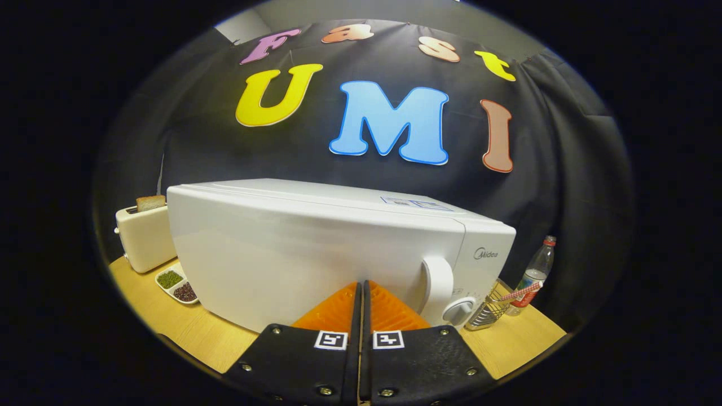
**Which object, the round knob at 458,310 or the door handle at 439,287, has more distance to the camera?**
The round knob is the more distant one.

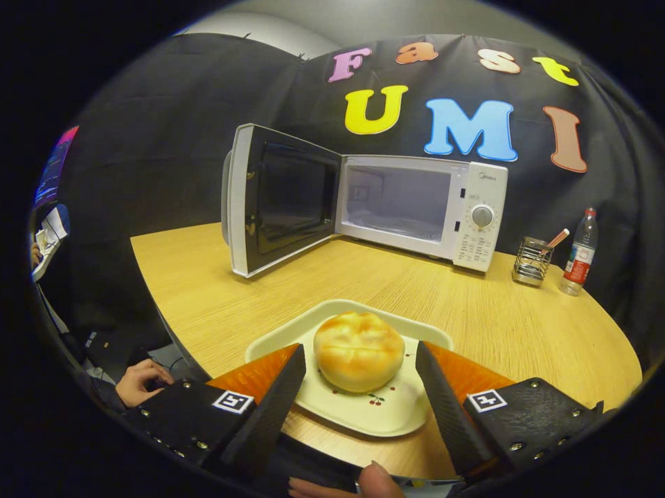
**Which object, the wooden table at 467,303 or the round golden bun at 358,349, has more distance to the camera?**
The wooden table is the more distant one.

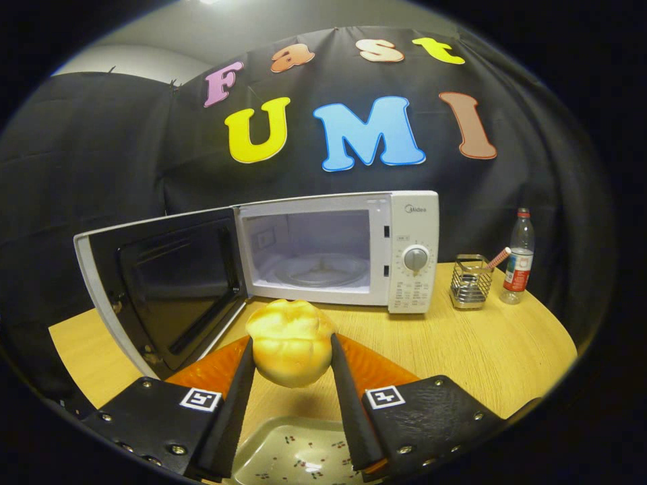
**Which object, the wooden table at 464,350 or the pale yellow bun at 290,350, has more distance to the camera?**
The wooden table is the more distant one.

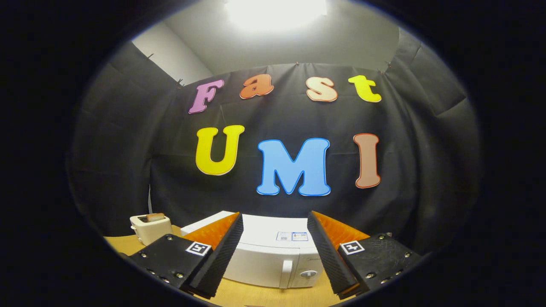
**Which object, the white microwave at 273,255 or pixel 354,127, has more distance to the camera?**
Pixel 354,127 is the more distant one.

